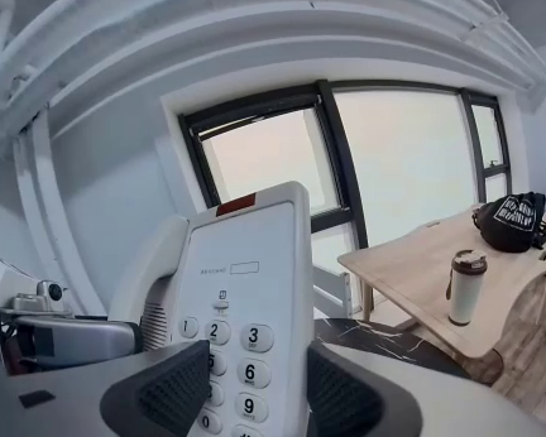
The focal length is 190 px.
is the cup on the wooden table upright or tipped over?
upright
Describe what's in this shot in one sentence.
A white corded-style phone with a number keypad is right in front of the dark gripper fingers, in a room with large black-framed windows and a wooden table holding a cup and a black bag.
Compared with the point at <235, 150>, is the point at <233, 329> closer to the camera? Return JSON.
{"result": true}
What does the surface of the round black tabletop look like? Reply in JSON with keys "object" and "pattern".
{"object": "round black tabletop", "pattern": "marble-like white veins"}
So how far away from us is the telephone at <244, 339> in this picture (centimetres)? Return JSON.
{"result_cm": 8.3}
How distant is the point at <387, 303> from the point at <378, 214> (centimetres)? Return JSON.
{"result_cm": 75.0}
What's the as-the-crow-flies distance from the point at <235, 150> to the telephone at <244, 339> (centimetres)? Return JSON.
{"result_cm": 125.5}
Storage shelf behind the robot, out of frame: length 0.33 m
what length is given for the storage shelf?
0.33 m
